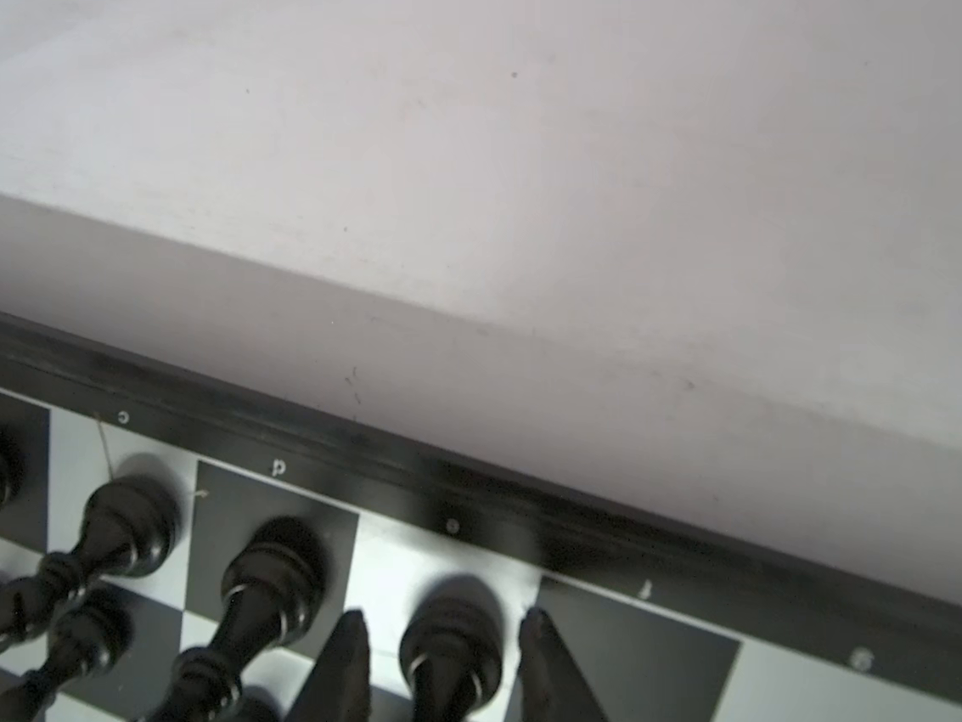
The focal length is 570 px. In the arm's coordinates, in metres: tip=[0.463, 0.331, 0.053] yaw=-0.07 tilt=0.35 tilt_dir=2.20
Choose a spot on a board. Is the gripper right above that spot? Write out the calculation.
Board: pixel (829, 713)
Where the gripper would land: (448, 589)
Error right in the image ≈ 0.066 m
Error up in the image ≈ -0.013 m
Image right, in the arm's axes = (cos(yaw), sin(yaw)) = (cos(-0.07), sin(-0.07)) = (0.998, -0.070)
Image up, in the arm's axes = (-sin(yaw), cos(yaw)) = (0.070, 0.998)
Move = error right × image right + error up × image up = 0.066 × (0.998, -0.070) + (-0.013) × (0.070, 0.998) = (0.065, -0.018) m
Goal = tip + move = (0.463, 0.331) + (0.065, -0.018) = (0.528, 0.313) m
Distance to move = √(0.065² + (-0.018)²) = 0.067 m
Lined up (within 0.02 m)? 0.067 ≥ 0.02, so no
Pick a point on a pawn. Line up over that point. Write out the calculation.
Pawn: pixel (88, 646)
Where the gripper would land: (448, 589)
Error right in the image ≈ -0.080 m
Error up in the image ≈ -0.023 m
Image right, in the arm's axes = (cos(yaw), sin(yaw)) = (cos(-0.07), sin(-0.07)) = (0.998, -0.070)
Image up, in the arm's axes = (-sin(yaw), cos(yaw)) = (0.070, 0.998)
Move = error right × image right + error up × image up = -0.080 × (0.998, -0.070) + (-0.023) × (0.070, 0.998) = (-0.081, -0.017) m
Goal = tip + move = (0.463, 0.331) + (-0.081, -0.017) = (0.382, 0.314) m
Distance to move = √((-0.081)² + (-0.017)²) = 0.083 m
Lined up before moving (within 0.02 m)? 0.083 ≥ 0.02, so no
